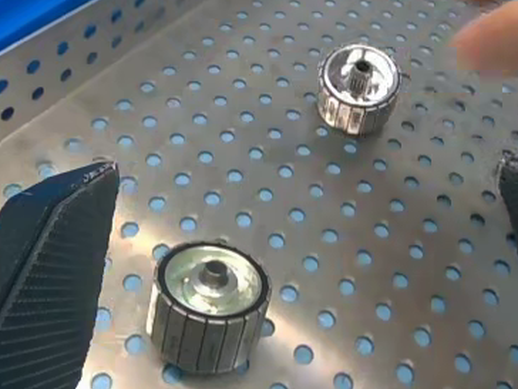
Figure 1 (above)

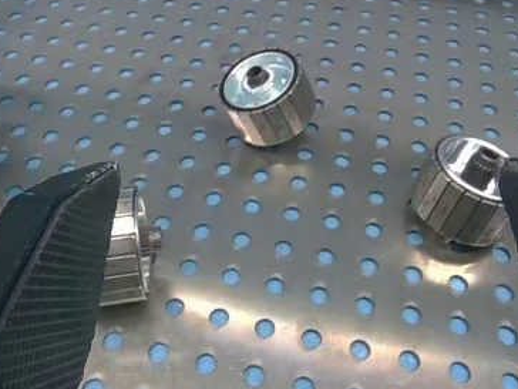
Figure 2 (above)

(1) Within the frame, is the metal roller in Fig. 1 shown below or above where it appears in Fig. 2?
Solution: below
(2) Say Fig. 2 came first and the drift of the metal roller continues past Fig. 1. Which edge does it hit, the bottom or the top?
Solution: the bottom
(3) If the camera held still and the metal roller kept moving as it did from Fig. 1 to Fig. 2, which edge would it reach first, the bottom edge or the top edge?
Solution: the top edge
